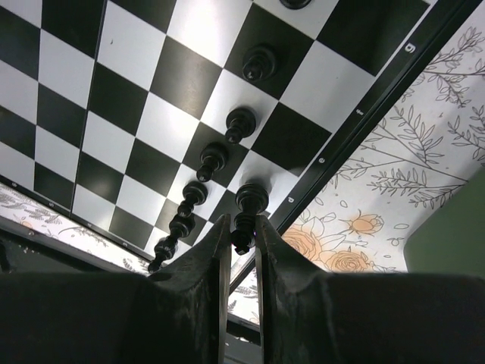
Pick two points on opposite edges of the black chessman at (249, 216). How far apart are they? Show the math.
Actual size ≈ 3.9 cm
Endpoints: (245, 252), (254, 183)
Size in pixels = √((254 - 245)² + (252 - 183)²) = 70 px
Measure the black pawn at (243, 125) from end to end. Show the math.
Actual size ≈ 1.5 cm
Endpoints: (226, 125), (255, 125)
Size in pixels = 255 - 226 = 29 px
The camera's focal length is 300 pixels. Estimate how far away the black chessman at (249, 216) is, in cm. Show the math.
Distance from the camera = focal length × actual size / size in pixels = 300 × 3.9 / 70 = 16.7 cm
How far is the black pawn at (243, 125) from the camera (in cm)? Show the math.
Distance from the camera = focal length × actual size / size in pixels = 300 × 1.5 / 29 = 15.5 cm
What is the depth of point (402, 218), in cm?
18.6
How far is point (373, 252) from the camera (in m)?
0.204
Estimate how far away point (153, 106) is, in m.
0.164
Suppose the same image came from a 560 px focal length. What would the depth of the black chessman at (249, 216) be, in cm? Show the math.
Distance from the camera = focal length × actual size / size in pixels = 560 × 3.9 / 70 = 31.2 cm
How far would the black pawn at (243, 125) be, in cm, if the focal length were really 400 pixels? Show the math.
Distance from the camera = focal length × actual size / size in pixels = 400 × 1.5 / 29 = 20.7 cm
